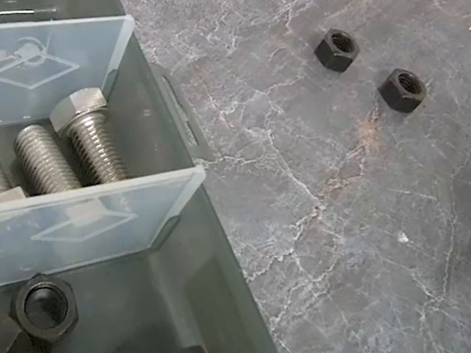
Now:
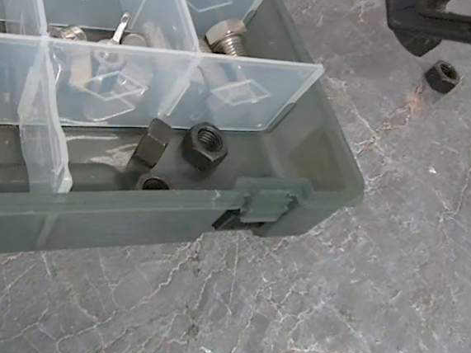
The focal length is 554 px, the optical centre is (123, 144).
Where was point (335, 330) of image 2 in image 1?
out of view
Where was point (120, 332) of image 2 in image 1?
out of view
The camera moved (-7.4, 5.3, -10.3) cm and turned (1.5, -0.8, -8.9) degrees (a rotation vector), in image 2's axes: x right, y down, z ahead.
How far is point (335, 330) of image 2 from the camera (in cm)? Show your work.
In image 1: out of view, so can't triangulate
Estimated depth: about 27.0 cm
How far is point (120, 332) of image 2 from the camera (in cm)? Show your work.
In image 1: out of view, so can't triangulate
Estimated depth: about 23.2 cm
